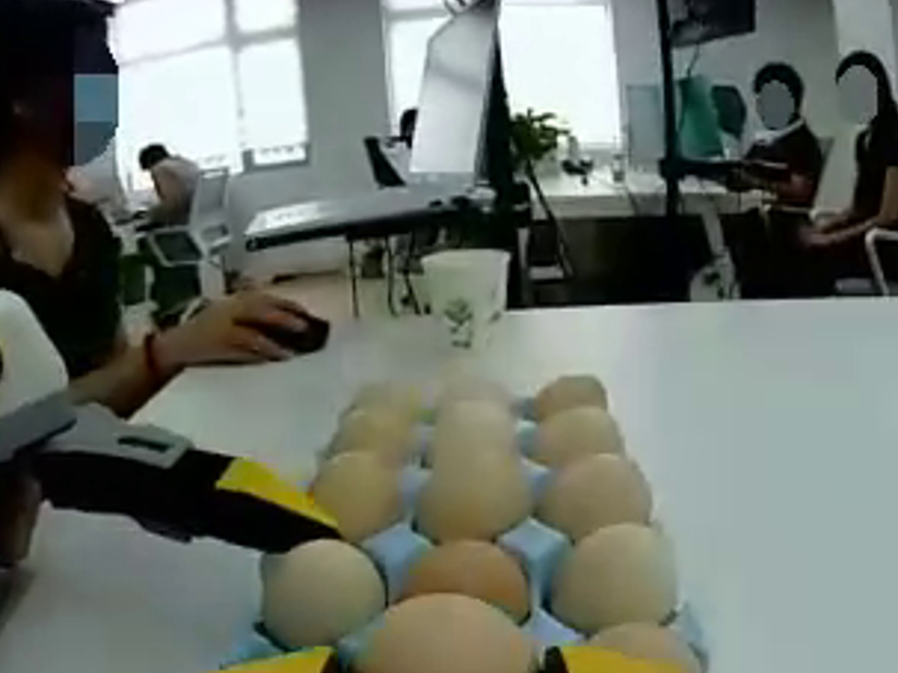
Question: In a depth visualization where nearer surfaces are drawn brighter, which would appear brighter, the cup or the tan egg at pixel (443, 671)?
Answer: the tan egg

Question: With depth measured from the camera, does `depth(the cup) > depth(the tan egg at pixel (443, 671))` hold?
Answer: yes

